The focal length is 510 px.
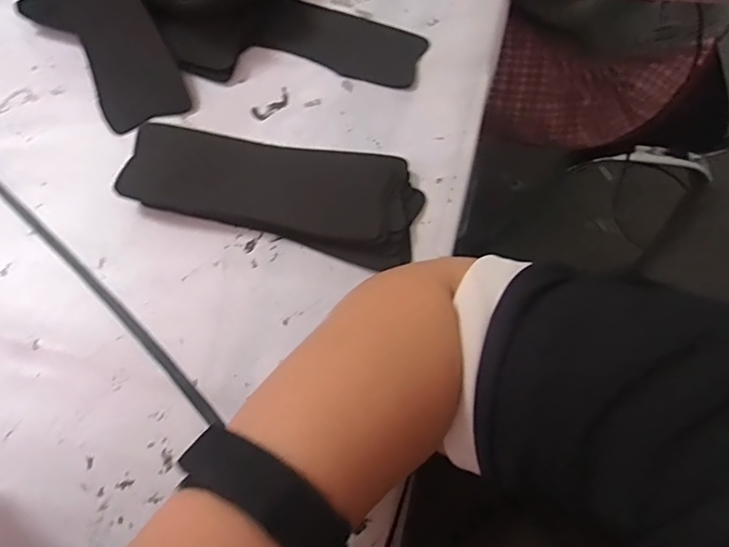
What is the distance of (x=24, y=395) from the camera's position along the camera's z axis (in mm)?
324

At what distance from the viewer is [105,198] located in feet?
1.253

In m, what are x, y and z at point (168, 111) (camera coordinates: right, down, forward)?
(-0.157, -0.131, 0.410)

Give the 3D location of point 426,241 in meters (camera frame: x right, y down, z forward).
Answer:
(0.046, -0.023, 0.377)

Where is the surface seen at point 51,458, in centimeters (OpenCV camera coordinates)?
(-18.9, 11.2, 30.9)

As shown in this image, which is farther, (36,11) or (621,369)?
(36,11)

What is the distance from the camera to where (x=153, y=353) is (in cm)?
33.6

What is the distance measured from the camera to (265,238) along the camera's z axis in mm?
374

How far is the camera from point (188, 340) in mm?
341

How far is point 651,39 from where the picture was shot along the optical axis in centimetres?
64.1

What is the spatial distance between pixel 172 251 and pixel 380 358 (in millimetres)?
201

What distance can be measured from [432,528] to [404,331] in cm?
14.6

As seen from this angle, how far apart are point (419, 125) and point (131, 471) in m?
0.329

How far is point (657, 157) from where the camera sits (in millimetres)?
865

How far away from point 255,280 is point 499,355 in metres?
0.186

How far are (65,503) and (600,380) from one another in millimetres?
303

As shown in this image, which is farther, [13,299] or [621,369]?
[13,299]

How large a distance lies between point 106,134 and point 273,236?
16.4 cm

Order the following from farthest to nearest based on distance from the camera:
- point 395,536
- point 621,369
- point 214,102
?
point 214,102, point 395,536, point 621,369

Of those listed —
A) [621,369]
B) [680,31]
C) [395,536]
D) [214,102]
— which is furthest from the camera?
[680,31]

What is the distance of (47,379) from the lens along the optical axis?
0.328m

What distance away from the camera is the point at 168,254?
14.39 inches

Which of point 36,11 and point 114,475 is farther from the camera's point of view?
point 36,11
